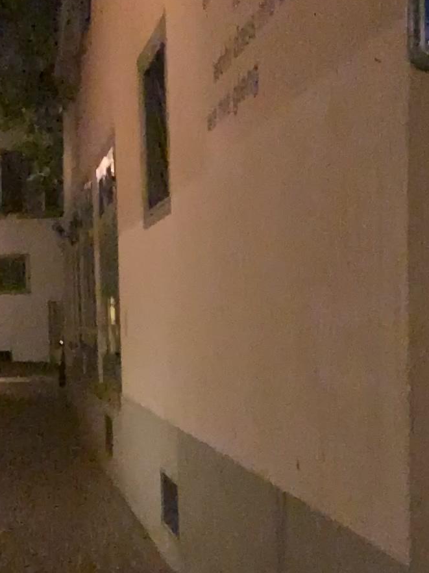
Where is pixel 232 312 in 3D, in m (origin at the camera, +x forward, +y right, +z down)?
(4.19, 0.07, 0.11)

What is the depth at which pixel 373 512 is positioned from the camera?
2975 millimetres

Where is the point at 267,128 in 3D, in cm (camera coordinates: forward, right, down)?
(359, 18, -54)

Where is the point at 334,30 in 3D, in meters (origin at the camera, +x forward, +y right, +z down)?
(3.09, 0.35, -0.74)

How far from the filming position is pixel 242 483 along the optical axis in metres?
4.10

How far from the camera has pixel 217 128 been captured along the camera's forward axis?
4361mm

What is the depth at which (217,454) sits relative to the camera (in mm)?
4451

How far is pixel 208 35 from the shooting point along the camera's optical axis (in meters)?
4.46

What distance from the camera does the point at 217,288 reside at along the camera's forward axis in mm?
4402

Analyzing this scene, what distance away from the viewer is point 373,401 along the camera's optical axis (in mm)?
2963

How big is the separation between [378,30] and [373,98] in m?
0.18

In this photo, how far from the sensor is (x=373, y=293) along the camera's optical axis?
9.70ft

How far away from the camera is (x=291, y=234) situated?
11.1ft
